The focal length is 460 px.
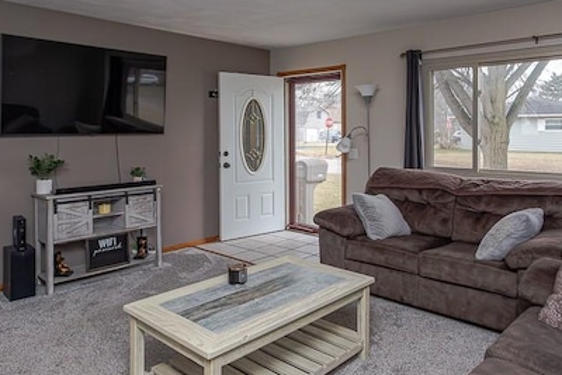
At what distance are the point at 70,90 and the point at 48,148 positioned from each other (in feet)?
1.79

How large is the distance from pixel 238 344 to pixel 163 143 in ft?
11.1

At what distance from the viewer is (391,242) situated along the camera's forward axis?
11.8ft

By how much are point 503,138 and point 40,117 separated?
4.14 meters

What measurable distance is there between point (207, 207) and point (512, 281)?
345 centimetres

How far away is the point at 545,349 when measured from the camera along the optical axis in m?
1.85

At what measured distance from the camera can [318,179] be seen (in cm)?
620

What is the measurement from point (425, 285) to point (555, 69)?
2232 mm

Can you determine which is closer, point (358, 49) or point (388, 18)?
point (388, 18)

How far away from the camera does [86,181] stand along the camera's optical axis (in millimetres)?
4358

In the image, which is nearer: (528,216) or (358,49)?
(528,216)

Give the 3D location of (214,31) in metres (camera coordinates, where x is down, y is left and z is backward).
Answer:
(-1.69, 0.72, -4.85)

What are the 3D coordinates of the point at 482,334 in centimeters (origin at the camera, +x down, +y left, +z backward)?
(93, -129, -300)

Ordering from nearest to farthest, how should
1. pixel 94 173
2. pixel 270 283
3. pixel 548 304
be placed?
pixel 548 304
pixel 270 283
pixel 94 173

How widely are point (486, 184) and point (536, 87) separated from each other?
3.64 feet

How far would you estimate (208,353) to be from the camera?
1826 mm

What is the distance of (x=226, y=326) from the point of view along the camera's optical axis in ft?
6.69

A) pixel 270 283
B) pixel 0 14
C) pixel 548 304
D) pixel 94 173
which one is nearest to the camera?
pixel 548 304

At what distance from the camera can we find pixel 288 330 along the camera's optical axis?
2.18m

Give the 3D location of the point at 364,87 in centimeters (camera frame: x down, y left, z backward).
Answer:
(-108, -90, -487)

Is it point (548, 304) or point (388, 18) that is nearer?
point (548, 304)

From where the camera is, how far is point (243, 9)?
3.93 m

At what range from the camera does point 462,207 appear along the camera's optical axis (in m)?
3.69
